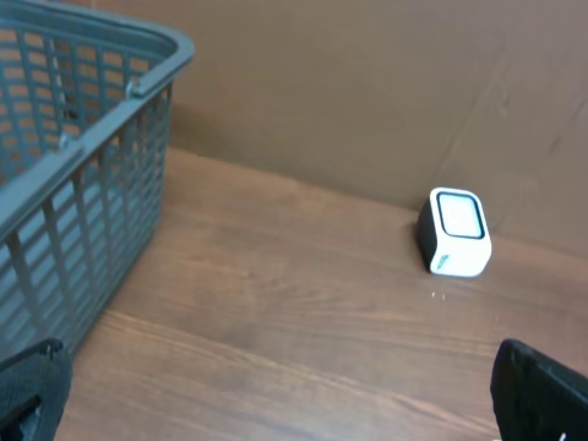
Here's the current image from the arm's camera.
- Check whether the distance from the camera to pixel (200, 21) is below 400 millimetres.
- No.
- Find the distance between pixel (433, 177) and the camera. No need to be exact.
- Approximately 705 millimetres.
- Checking: how far is pixel (546, 235) from my camera right now? No need to be exact.
- Approximately 728 millimetres.
- Out of pixel (337, 237) and pixel (382, 308), which one is the farther away?
- Pixel (337, 237).
